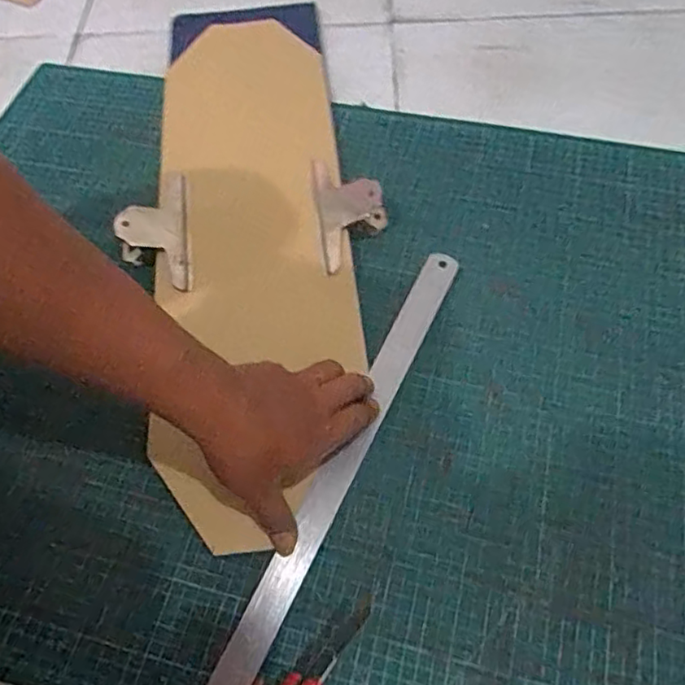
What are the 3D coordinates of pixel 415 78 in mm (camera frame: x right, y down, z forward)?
(87, -315, 715)

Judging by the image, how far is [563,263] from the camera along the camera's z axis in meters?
0.559

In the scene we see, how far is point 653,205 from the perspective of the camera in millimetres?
574

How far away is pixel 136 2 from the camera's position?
0.832m

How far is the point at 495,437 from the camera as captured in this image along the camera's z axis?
0.476 m

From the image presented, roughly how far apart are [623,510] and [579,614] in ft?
0.278

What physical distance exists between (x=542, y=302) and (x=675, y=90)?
1.261 feet

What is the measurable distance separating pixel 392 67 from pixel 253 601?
1.972ft

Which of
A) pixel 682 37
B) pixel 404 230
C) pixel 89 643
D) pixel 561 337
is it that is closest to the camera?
pixel 89 643

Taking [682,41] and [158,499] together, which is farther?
[682,41]

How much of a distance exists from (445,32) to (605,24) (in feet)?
0.641

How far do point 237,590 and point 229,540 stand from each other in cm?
3.6

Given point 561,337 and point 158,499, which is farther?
point 561,337

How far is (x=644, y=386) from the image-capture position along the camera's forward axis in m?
0.493

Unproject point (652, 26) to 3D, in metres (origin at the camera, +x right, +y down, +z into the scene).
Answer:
(0.368, -0.374, 0.709)

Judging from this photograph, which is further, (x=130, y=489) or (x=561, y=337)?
(x=561, y=337)

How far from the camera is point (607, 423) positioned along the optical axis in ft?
1.569

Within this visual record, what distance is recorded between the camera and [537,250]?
0.567m

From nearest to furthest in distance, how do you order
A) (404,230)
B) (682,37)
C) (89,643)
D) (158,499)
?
(89,643)
(158,499)
(404,230)
(682,37)

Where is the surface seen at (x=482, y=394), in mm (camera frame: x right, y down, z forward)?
(115, 43, 494)

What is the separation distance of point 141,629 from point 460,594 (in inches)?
8.89

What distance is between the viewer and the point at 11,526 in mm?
435

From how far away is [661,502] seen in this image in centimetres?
44.4
